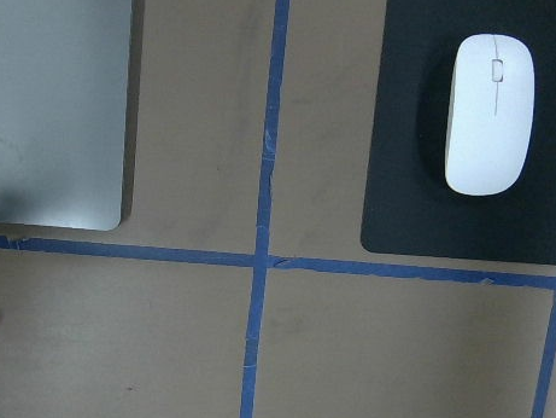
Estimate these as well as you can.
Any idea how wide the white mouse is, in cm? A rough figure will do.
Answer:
Roughly 6cm.
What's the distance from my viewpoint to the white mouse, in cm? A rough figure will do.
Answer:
Roughly 39cm.
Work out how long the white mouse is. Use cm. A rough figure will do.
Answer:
Roughly 11cm.
